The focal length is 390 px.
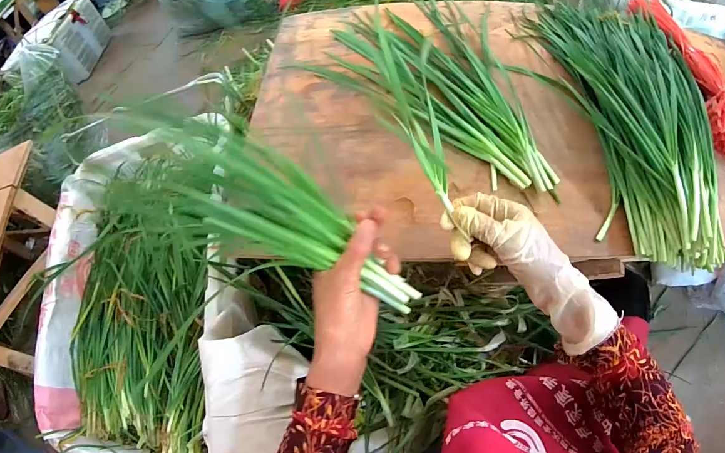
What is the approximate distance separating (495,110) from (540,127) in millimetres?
66

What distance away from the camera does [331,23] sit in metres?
0.593

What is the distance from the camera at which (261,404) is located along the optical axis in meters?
0.401

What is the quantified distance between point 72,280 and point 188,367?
1.388ft

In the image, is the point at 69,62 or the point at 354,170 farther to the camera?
the point at 69,62

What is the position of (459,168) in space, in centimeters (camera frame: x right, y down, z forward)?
(11.4, -6.7, 43.9)

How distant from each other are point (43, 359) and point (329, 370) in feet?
2.287

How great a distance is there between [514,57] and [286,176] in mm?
391

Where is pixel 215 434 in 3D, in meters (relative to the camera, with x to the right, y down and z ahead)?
(-0.181, 0.260, 0.403)

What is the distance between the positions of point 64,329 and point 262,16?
135.6cm

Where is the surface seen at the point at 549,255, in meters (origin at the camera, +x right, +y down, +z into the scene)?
(0.152, 0.024, 0.286)

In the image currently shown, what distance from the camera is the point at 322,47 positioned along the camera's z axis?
57.1 cm

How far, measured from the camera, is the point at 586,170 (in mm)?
410

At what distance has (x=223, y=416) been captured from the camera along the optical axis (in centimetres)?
39.8

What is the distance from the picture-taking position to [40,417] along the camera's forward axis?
49.3 cm

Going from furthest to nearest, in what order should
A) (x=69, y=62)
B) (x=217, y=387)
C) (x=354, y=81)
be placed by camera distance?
1. (x=69, y=62)
2. (x=354, y=81)
3. (x=217, y=387)

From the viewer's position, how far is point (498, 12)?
54.1cm

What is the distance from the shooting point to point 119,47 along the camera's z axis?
172.7 centimetres

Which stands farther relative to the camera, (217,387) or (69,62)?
(69,62)

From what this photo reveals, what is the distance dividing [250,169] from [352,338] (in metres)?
0.168

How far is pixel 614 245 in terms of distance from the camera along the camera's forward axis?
1.208 feet

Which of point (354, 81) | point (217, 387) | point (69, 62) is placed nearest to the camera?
point (217, 387)
